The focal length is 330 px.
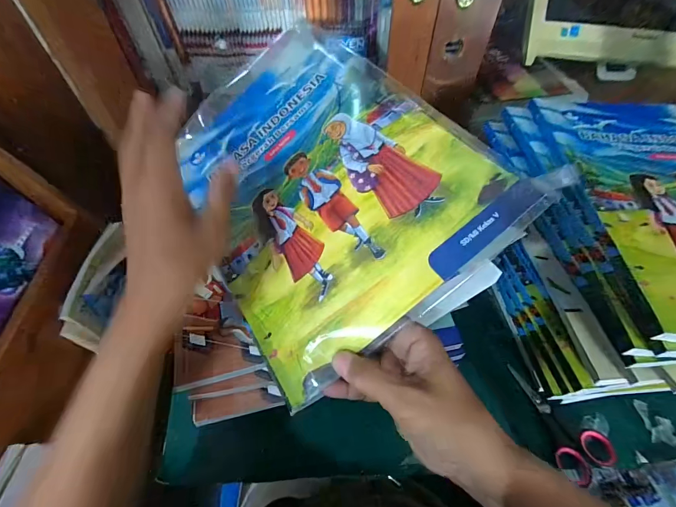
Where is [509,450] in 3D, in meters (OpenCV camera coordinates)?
(0.093, 0.106, 0.177)

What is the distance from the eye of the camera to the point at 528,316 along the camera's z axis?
353 mm

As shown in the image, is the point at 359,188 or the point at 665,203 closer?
the point at 359,188

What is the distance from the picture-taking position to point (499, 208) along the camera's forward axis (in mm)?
201

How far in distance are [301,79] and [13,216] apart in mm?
561

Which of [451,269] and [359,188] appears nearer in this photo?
[451,269]

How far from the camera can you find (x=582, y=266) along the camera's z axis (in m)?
0.274

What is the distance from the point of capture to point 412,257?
0.209m

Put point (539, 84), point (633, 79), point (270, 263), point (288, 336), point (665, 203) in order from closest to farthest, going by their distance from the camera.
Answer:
1. point (288, 336)
2. point (270, 263)
3. point (665, 203)
4. point (539, 84)
5. point (633, 79)

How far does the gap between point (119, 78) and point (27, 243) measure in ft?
1.079

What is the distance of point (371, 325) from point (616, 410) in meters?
0.315

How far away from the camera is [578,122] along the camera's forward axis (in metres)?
0.366

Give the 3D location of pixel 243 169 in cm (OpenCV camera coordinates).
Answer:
(-9.1, -8.1, 31.3)

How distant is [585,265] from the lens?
27.2cm

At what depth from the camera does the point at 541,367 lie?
33.7 centimetres

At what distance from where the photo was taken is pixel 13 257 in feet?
1.746

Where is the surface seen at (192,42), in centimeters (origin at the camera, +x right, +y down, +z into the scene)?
(-27.0, -39.1, 60.4)

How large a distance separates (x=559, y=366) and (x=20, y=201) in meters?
0.817

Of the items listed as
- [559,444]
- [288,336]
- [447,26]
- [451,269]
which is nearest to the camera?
[451,269]

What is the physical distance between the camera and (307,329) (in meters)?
0.219

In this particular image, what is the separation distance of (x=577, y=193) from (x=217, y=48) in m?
0.644

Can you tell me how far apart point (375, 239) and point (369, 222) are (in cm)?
1.4

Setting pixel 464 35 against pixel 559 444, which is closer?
pixel 559 444
